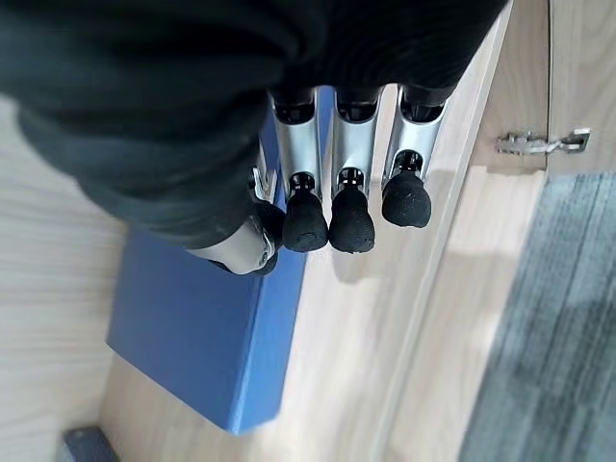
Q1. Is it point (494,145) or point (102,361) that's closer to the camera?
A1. point (102,361)

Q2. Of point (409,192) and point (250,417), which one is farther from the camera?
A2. point (250,417)

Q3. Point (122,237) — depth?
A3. roughly 332 millimetres

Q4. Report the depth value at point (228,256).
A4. roughly 101 millimetres

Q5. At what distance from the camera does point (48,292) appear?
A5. roughly 293 millimetres

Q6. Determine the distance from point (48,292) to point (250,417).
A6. roughly 229 millimetres

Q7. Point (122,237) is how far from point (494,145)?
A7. roughly 481 millimetres

